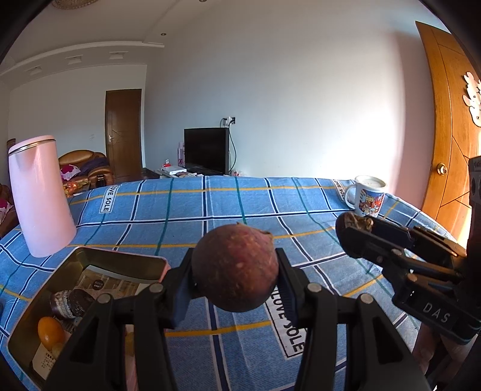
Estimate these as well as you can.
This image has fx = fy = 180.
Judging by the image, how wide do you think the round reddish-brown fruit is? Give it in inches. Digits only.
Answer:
2
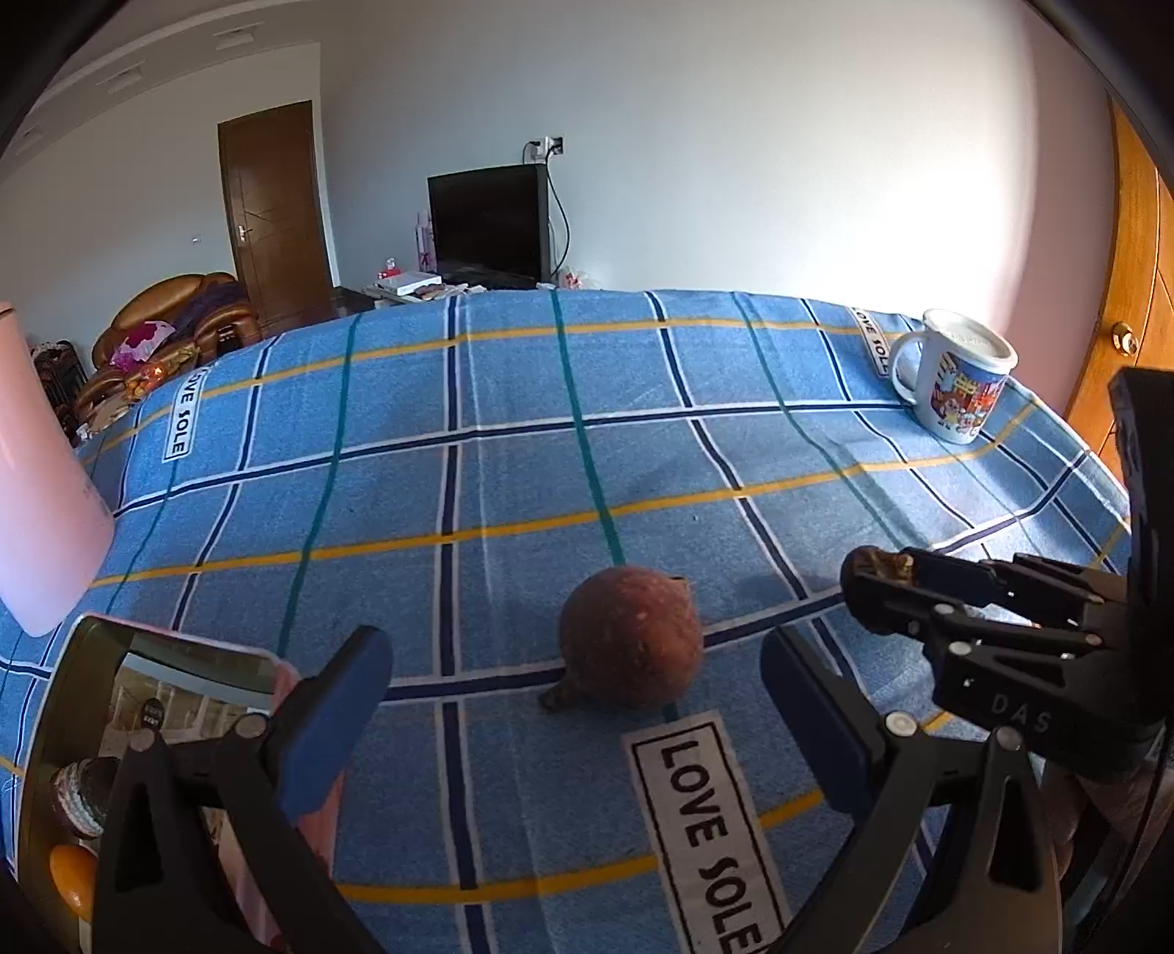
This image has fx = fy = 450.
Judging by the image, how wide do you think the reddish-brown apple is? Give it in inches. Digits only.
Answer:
2
